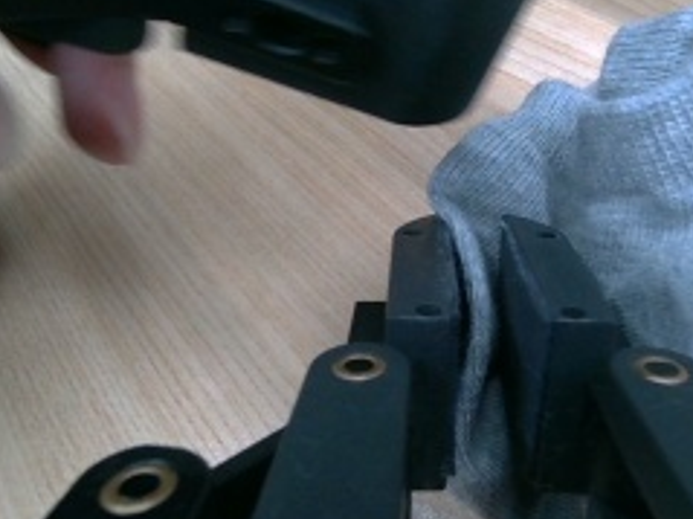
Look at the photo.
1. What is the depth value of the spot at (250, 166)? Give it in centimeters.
Somewhere near 16.2 cm.
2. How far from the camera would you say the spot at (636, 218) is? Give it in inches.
Around 3.3 in.
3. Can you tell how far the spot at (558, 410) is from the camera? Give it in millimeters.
I'd say 70 mm.
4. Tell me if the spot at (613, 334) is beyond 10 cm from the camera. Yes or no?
No
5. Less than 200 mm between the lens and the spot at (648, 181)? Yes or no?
Yes
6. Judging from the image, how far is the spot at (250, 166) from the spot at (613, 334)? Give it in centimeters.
I'd say 11.3 cm.
